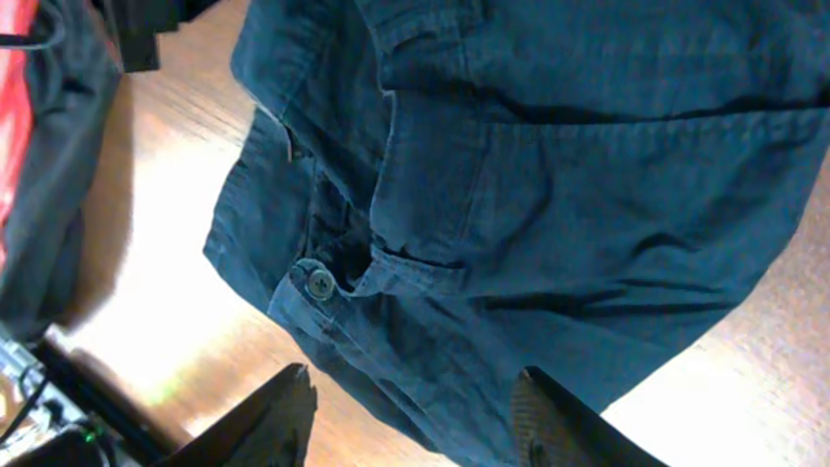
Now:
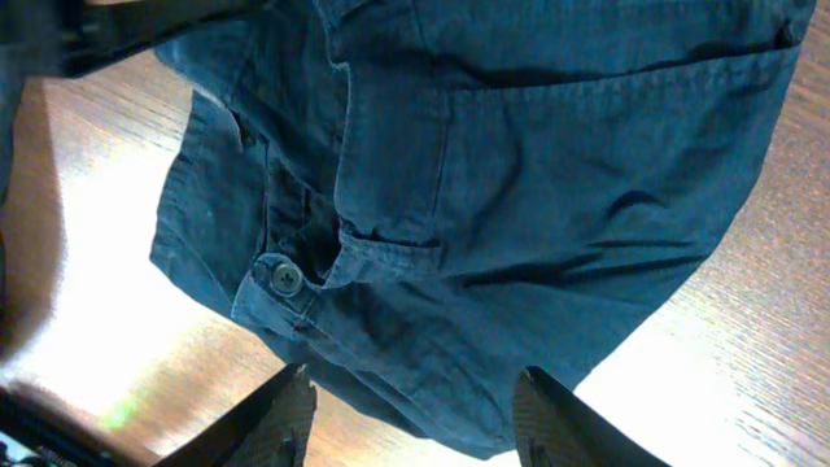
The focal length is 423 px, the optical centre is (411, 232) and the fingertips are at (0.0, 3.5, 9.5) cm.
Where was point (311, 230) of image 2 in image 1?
[348, 240]
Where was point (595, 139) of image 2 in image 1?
[626, 180]
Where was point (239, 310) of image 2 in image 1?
[275, 308]
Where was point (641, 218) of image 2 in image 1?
[667, 260]
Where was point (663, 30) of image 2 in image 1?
[702, 80]
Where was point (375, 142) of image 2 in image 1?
[412, 166]
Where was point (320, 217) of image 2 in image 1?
[357, 229]
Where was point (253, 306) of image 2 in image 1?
[288, 306]
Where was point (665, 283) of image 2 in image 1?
[691, 327]
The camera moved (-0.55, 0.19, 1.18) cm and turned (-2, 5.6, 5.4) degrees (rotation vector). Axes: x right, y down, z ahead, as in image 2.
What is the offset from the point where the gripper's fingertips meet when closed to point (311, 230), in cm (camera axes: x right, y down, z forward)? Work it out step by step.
Same point in image 1: (348, 240)
Lens distortion: small
Corrected for the turn = (348, 240) rotated by (2, -5.6, -5.4) degrees = (305, 233)
Shift in x = 305 − 311 = -6 px, too small to triangulate
Depth by eye ≈ 24.7 cm
Right of the camera = (x − centre x) × depth ÷ focal length = (311 − 411) × 24.7 ÷ 423 = -5.8 cm
Down from the camera = (y − centre y) × depth ÷ focal length = (230 − 232) × 24.7 ÷ 423 = -0.1 cm
From the fingertips = (right, down, depth) − fingertips = (-5.8, -0.1, 24.7) − (0.0, 3.5, 9.5) = (-5.8, -3.6, 15.2) cm
Would closing now pinch that exact spot? no
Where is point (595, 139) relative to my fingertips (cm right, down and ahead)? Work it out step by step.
Same point in image 1: (626, 180)
Lens distortion: small
Corrected for the turn = (626, 180) rotated by (2, -5.6, -5.4) degrees = (571, 150)
Shift in x = 571 − 595 = -24 px
Pixels from centre = 571 − 411 = 160 px
Depth = (focal length × move right − pixels from centre × move ahead) ÷ shift = (423 × (-0.55) − 160 × 1.18) ÷ (-24) = (-232.65 − 188.8) ÷ (-24) = -421.45 ÷ (-24) = 17.6 cm
Right of the camera = (x − centre x) × depth ÷ focal length = (595 − 411) × 17.6 ÷ 423 = 7.7 cm
Down from the camera = (y − centre y) × depth ÷ focal length = (139 − 232) × 17.6 ÷ 423 = -3.9 cm
From the fingertips = (right, down, depth) − fingertips = (7.7, -3.9, 17.6) − (0.0, 3.5, 9.5) = (7.7, -7.4, 8.1) cm
Would closing now pinch that exact spot? no
